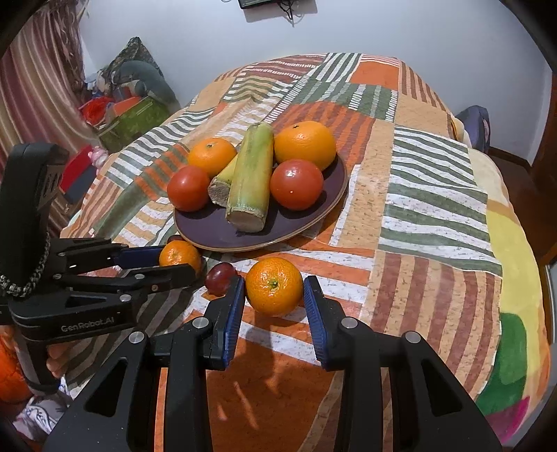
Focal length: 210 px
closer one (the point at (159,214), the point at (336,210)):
point at (336,210)
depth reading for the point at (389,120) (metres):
0.305
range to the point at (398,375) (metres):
0.054
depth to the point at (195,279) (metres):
0.166
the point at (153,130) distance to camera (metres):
0.402
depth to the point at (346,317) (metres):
0.079
